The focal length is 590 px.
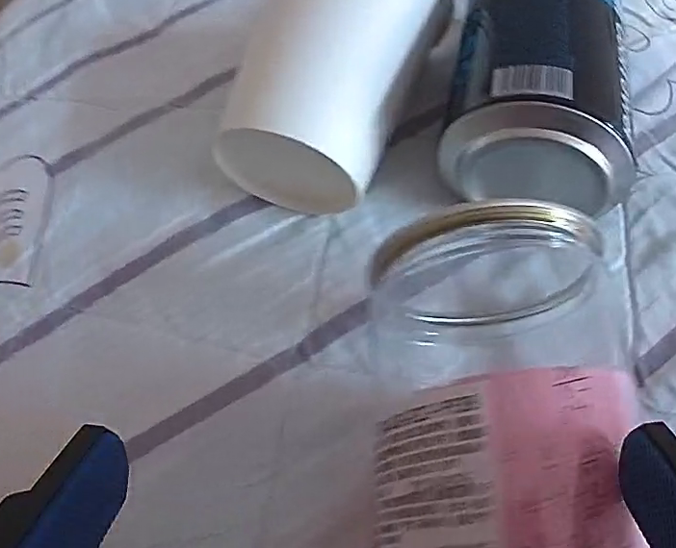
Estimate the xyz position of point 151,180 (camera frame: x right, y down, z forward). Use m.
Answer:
(-0.074, -0.037, 0.225)

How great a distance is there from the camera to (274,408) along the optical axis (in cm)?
18.0

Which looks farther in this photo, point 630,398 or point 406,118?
point 406,118

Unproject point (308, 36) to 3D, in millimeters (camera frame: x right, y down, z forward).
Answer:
(-10, -77, 181)

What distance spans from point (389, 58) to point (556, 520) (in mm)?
147

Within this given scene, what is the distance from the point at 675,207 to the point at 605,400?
0.120 meters

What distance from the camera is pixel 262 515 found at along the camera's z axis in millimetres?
165

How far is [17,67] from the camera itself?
10.68 inches

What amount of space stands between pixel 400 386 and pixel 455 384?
0.061m

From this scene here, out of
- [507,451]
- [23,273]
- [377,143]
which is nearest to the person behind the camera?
[507,451]

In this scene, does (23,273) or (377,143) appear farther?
(23,273)

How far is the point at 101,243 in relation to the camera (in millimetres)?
213

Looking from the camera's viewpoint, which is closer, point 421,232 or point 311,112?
point 421,232

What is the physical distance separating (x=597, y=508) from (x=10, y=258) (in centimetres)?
22.1

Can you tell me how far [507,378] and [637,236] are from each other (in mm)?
111

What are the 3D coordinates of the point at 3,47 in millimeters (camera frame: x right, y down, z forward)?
(-193, -127, 283)

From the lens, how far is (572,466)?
10.7cm

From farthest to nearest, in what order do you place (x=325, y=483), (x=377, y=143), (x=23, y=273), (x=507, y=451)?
(x=23, y=273) > (x=377, y=143) > (x=325, y=483) > (x=507, y=451)

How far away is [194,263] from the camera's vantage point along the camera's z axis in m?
0.206

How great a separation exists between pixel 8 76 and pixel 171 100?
11.0cm

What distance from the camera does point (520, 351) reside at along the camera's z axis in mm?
180

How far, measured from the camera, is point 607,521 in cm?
10.1

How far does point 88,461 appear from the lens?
0.309 feet
